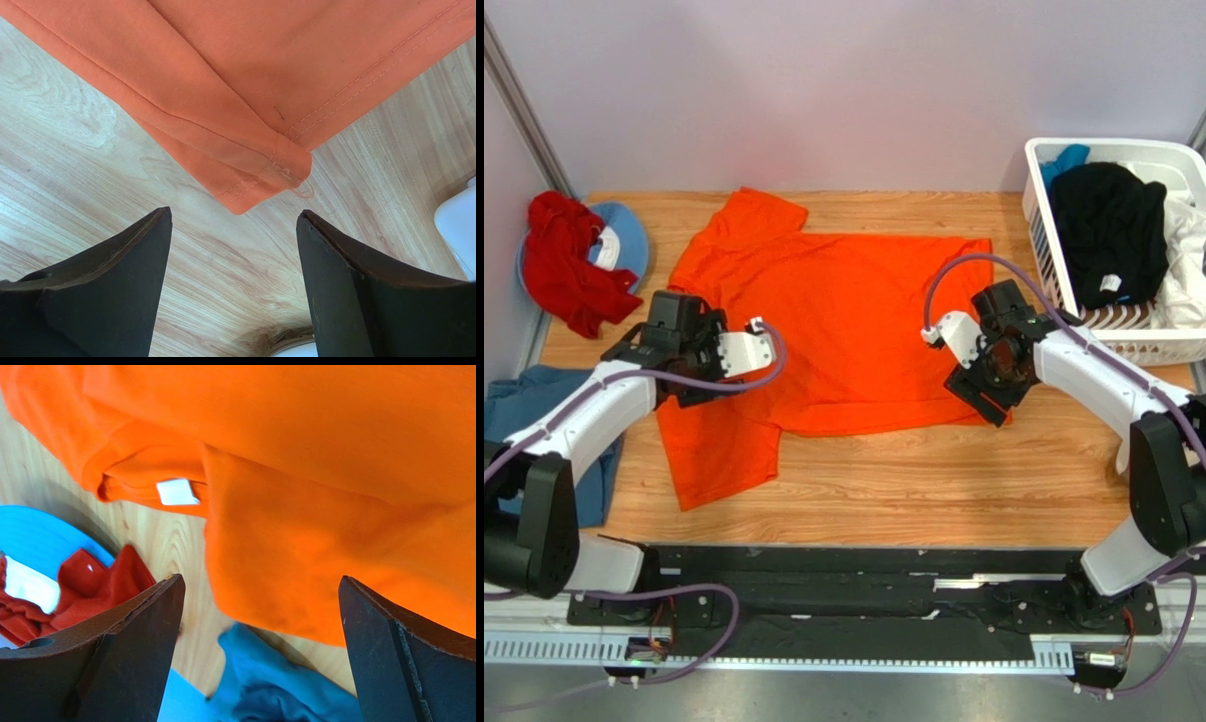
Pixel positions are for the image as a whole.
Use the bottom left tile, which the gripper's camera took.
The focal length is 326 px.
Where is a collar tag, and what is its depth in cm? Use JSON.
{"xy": [178, 492], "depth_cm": 24.2}
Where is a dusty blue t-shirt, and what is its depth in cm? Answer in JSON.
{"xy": [277, 684], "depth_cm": 26.9}
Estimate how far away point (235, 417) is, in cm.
18.2
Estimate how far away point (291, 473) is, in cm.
18.2
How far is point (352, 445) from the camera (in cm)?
16.6
